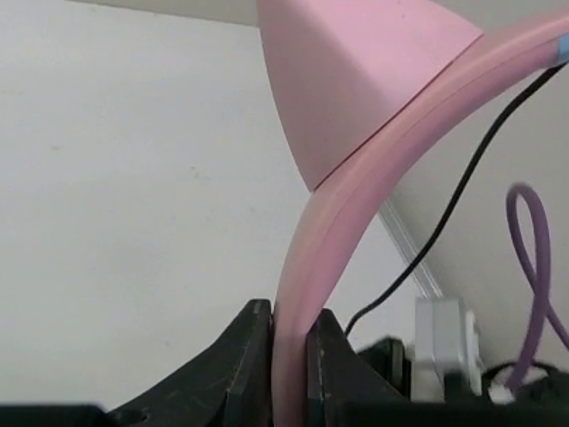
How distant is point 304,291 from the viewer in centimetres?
12.2

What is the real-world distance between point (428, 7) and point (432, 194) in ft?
2.676

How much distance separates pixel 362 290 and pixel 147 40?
1.544 ft

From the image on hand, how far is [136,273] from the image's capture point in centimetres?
60.3

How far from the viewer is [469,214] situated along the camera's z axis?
33.89 inches

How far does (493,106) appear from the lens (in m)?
0.817

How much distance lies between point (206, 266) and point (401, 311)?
303mm

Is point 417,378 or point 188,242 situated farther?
point 188,242

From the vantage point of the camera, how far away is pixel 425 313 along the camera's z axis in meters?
0.276

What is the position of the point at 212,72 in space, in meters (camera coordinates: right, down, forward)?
(-0.108, -0.211, 0.860)

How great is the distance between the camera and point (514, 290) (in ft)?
2.667

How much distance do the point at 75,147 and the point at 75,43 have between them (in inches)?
6.83

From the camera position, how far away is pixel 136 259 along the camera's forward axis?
2.010 ft

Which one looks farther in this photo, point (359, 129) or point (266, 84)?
point (266, 84)

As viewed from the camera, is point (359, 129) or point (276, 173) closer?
point (359, 129)

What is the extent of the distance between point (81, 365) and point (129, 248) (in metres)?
0.144

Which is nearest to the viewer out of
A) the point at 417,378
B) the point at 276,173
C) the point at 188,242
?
the point at 417,378

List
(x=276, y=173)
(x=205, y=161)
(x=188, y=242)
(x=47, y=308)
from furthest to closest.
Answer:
(x=276, y=173) → (x=205, y=161) → (x=188, y=242) → (x=47, y=308)

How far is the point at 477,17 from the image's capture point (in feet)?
2.693

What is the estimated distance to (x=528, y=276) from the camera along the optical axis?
2.523ft

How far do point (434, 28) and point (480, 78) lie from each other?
0.017 meters

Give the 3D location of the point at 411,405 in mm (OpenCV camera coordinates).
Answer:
(8, 12, 33)

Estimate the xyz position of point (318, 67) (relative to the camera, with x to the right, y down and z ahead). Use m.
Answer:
(0.007, -0.031, 0.121)
